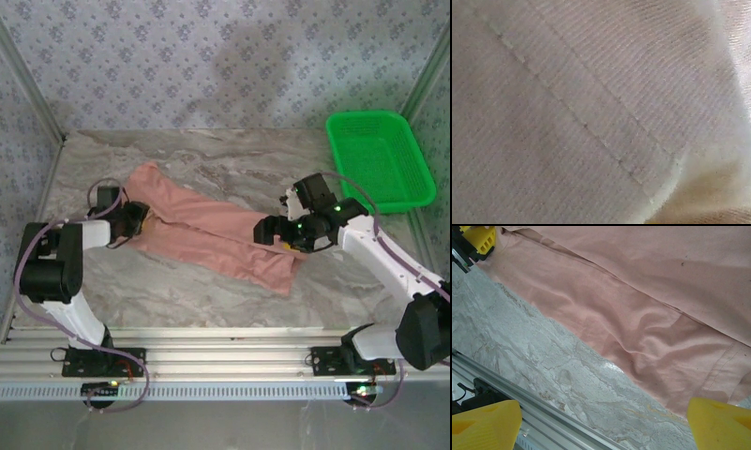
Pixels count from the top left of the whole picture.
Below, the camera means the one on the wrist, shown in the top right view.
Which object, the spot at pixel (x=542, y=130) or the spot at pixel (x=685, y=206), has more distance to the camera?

spot at pixel (x=685, y=206)

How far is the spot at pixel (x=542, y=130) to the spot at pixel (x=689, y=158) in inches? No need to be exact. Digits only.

1

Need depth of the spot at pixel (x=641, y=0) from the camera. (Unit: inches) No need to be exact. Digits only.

3

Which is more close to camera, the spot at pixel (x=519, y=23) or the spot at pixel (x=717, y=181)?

spot at pixel (x=519, y=23)

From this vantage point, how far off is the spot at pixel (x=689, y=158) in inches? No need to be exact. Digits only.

3

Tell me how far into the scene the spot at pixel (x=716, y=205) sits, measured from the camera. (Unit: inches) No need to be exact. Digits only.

3

